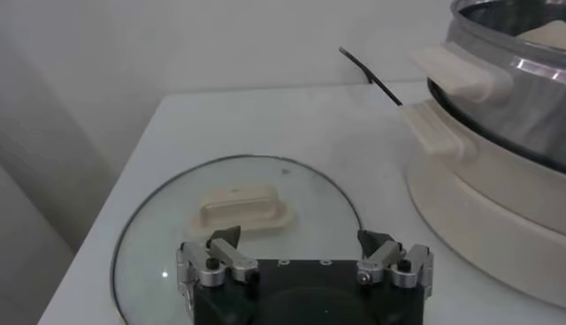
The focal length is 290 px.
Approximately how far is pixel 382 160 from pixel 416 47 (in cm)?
31.1

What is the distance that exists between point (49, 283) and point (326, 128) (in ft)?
2.180

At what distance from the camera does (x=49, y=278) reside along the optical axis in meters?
0.616

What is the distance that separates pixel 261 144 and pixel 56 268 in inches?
22.04

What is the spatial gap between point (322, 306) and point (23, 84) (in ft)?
2.426

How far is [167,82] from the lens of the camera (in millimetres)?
601

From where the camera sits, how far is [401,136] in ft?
1.566

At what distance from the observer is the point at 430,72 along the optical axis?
0.770 ft

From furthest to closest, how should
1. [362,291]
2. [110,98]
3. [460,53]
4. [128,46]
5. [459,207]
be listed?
[110,98] > [128,46] > [459,207] > [460,53] > [362,291]

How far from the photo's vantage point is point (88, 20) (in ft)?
1.696

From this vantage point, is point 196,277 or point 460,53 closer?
point 196,277

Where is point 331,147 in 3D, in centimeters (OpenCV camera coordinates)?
(7.4, -2.6, 46.1)

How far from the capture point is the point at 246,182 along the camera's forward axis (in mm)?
395

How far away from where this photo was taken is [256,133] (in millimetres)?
492

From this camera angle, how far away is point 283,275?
0.149 metres

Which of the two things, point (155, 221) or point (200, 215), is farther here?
point (155, 221)

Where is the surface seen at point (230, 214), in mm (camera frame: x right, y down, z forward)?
(-57, 53, 307)

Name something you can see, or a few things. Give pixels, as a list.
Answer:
- glass lid [158, 230]
